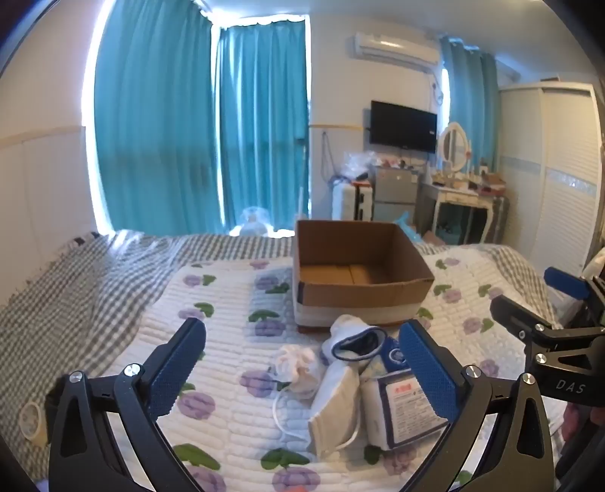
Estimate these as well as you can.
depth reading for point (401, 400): 18.3 centimetres
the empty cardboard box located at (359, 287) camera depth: 30.7 centimetres
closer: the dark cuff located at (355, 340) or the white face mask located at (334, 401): the white face mask
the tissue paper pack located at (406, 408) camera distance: 17.7 centimetres
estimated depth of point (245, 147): 206.1 centimetres
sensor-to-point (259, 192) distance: 225.4 centimetres
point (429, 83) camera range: 161.5 centimetres
